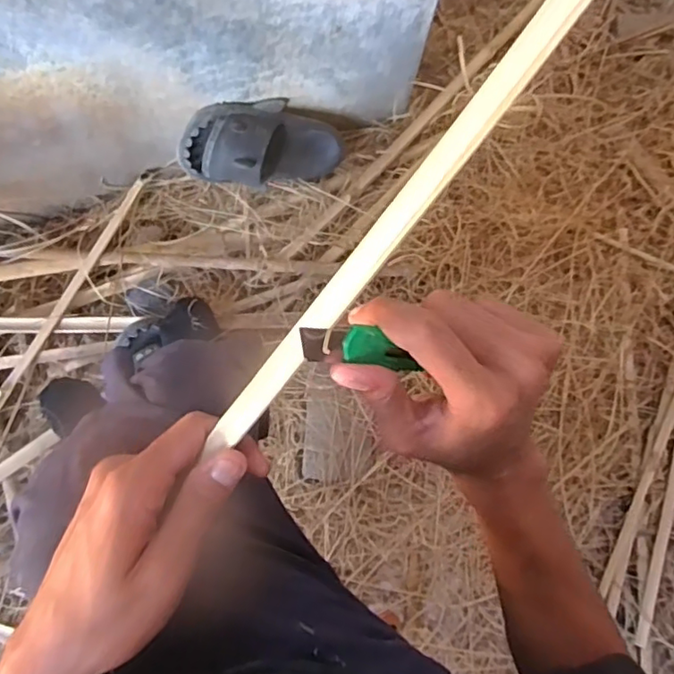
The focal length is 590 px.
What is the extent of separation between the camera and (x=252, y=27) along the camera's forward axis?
803 mm

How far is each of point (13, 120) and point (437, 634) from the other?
0.983 metres

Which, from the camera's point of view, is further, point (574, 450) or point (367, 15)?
point (574, 450)

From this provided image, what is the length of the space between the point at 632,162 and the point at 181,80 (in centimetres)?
78.1

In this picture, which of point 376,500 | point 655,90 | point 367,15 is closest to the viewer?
point 367,15

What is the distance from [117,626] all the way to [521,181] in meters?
0.976

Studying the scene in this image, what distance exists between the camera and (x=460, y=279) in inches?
38.38

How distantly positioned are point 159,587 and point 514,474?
0.207 meters

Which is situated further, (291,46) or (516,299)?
(516,299)

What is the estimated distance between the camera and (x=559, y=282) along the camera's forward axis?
101.8 centimetres

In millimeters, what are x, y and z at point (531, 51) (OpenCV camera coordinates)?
(73, -108, 230)

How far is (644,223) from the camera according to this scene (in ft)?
3.441

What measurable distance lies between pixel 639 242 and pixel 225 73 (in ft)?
2.410

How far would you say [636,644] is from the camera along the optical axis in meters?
0.906

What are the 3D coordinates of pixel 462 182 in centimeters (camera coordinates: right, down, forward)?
(21.8, -27.3, 106.3)

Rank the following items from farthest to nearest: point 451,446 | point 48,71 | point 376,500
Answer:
point 376,500 > point 48,71 > point 451,446

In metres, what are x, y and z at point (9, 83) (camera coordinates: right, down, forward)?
(-0.441, -0.341, 0.753)

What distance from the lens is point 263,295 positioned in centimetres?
97.9

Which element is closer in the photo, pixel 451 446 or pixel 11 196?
pixel 451 446

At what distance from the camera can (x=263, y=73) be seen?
0.901 meters

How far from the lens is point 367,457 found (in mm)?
909

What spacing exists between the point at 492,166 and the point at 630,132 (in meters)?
0.253

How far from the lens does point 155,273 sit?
38.47 inches
